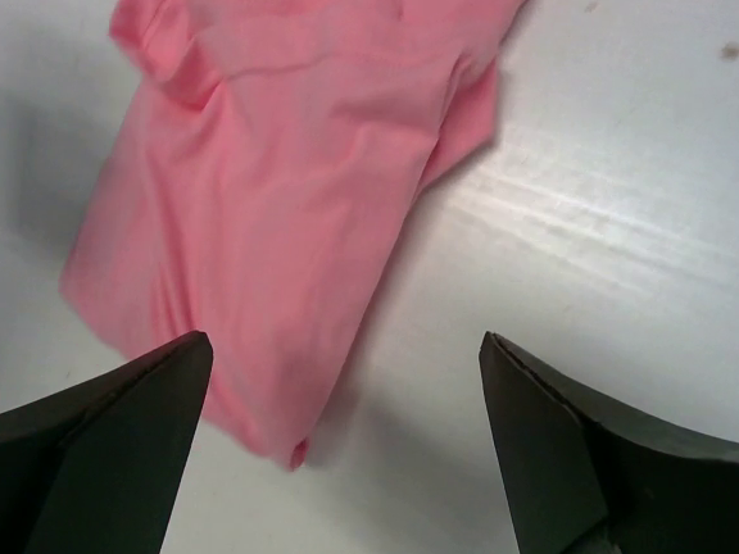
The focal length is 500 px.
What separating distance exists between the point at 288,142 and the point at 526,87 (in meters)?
0.11

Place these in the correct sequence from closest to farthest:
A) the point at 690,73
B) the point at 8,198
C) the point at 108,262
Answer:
the point at 690,73, the point at 108,262, the point at 8,198

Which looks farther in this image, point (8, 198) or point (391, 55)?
point (8, 198)

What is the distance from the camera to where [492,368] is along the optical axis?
0.463 feet

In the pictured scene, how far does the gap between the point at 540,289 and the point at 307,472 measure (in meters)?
0.14

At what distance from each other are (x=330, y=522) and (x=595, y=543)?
192mm

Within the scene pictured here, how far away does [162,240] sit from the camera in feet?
0.86

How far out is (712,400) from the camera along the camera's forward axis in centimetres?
18.8

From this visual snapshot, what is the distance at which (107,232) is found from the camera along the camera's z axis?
0.30 meters

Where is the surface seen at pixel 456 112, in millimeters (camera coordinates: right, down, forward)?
(36, -68, 210)

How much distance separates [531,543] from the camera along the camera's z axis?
106mm

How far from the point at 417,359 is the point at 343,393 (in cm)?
4.1

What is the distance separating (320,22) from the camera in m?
0.23

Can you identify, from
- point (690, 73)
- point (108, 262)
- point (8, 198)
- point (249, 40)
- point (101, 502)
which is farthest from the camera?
point (8, 198)

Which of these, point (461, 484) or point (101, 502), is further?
point (461, 484)

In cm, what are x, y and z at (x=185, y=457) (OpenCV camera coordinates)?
(-4.8, 4.7, 12.9)

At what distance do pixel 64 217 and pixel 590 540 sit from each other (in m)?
0.34

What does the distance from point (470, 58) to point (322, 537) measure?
229 mm

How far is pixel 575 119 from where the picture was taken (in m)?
0.21

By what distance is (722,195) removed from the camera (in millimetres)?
189

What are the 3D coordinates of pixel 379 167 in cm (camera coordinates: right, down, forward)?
(0.4, -4.6, 21.1)

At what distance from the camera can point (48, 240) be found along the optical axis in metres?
0.32

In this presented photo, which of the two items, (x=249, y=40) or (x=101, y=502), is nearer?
(x=101, y=502)
